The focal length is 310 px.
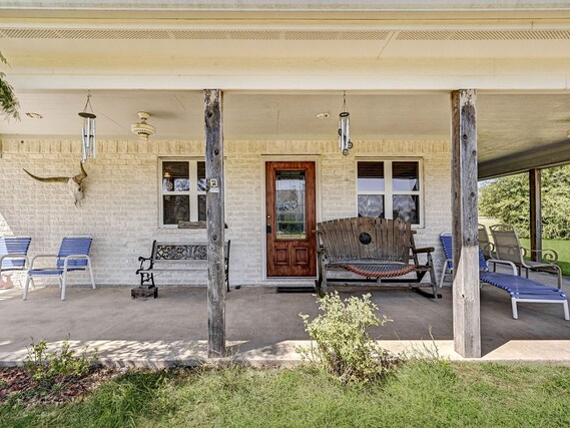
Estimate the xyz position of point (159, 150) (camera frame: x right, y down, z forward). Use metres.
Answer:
(-2.07, -1.04, 5.19)

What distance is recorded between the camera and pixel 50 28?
2182 mm

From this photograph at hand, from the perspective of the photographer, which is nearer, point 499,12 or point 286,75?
point 499,12

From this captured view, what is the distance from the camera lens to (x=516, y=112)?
12.8 ft

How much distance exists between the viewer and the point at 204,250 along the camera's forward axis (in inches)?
195

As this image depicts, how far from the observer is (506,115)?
13.2 feet

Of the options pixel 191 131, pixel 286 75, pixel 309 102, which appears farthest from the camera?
pixel 191 131

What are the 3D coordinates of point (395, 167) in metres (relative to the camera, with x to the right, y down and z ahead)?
(1.88, -0.79, 5.31)

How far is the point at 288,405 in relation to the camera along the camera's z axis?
2.01 meters

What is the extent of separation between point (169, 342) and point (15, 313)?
233cm

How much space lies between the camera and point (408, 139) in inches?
204

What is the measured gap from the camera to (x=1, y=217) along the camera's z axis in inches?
203

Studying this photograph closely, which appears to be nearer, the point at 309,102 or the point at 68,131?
the point at 309,102

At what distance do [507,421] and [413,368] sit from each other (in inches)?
24.7

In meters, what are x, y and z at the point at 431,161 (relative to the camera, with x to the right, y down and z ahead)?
(2.44, -0.87, 5.20)

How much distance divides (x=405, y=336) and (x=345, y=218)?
96.5 inches

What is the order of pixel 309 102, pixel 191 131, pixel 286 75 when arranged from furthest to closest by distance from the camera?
pixel 191 131 > pixel 309 102 > pixel 286 75

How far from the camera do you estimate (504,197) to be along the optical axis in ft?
51.7

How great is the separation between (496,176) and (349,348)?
25.9ft

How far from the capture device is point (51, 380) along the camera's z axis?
229 cm

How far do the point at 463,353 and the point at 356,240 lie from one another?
7.83 feet

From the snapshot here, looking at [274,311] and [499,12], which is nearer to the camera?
[499,12]

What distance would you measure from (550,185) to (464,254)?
52.3 feet
